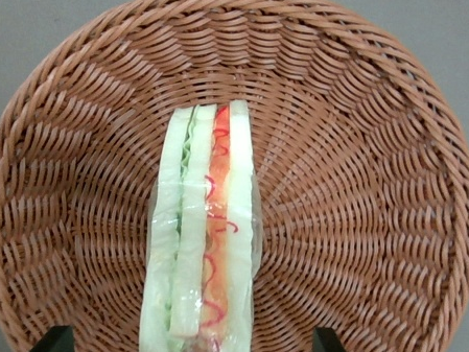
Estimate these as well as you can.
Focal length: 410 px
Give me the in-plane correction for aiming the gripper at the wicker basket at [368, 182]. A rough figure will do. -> Shift it 11 cm to the right and 5 cm up.
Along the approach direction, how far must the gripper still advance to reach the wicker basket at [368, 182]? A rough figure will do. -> About 12 cm.
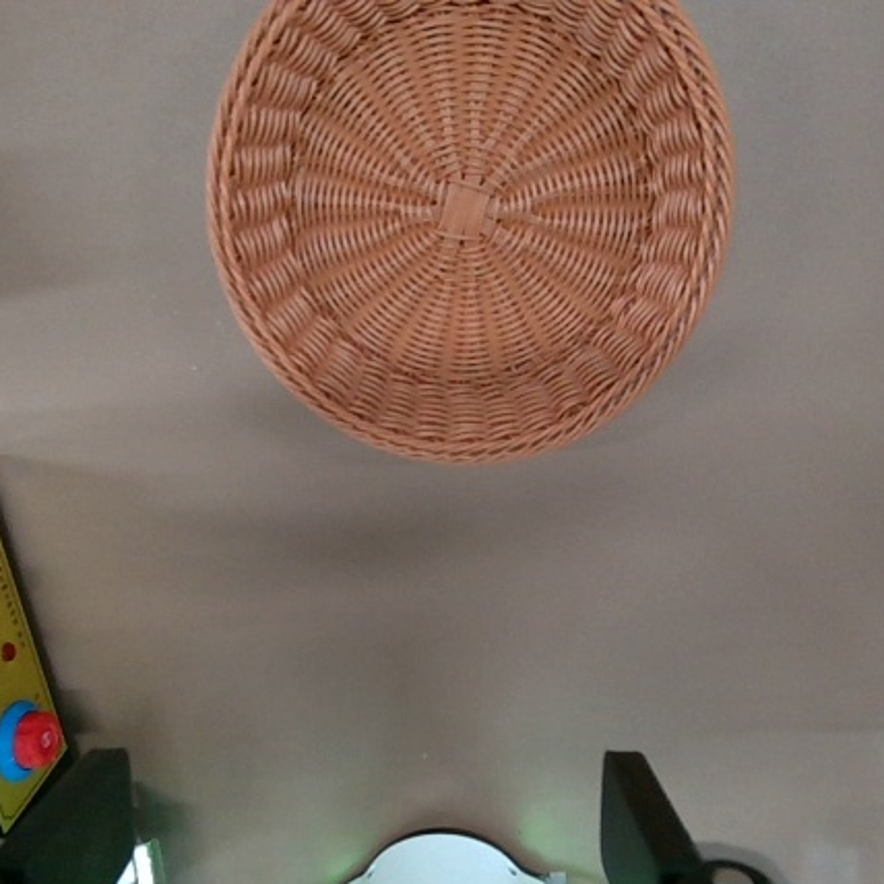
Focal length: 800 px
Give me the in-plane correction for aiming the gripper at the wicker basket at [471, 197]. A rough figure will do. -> Shift it 4 cm to the right and 18 cm up.
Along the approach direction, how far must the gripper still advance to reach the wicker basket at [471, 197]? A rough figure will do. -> About 35 cm.
